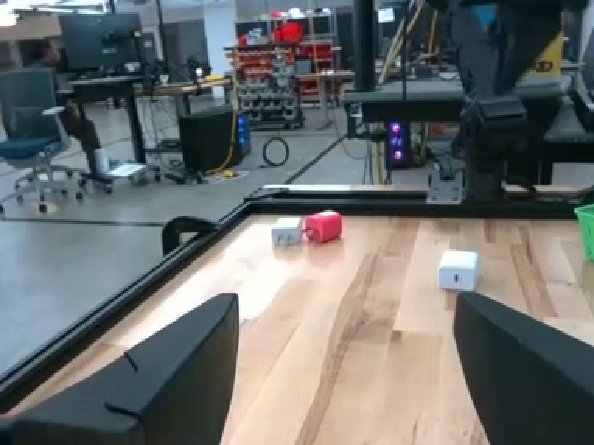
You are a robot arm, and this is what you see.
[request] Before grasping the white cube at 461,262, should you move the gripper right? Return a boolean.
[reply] True
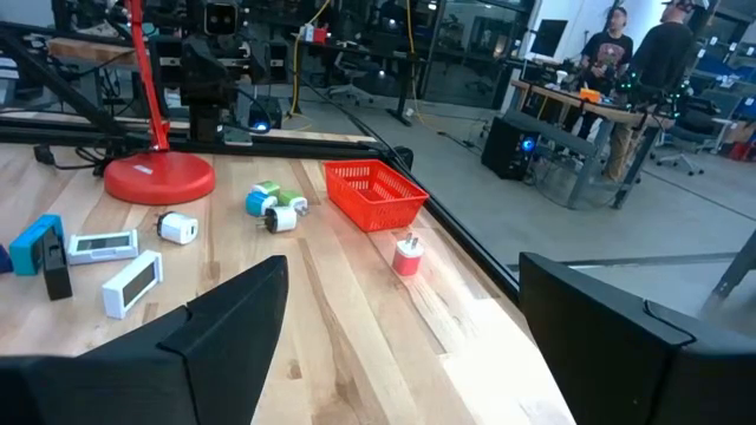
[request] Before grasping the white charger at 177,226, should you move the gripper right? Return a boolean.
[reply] False
